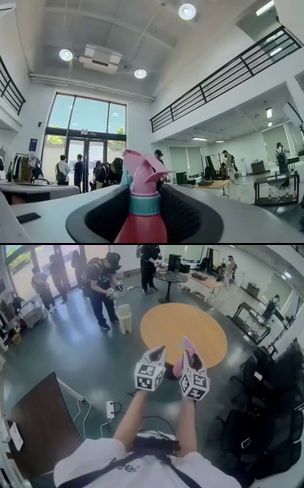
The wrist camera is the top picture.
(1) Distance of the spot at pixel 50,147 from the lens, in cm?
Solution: 284.0 cm
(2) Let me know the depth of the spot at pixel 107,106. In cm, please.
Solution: 462.0 cm
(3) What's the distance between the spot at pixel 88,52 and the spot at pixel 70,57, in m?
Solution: 0.625 m
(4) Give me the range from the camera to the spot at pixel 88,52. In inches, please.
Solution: 121.2 in
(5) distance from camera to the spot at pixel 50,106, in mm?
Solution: 3151 mm
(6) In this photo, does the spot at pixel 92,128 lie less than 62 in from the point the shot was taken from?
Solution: No
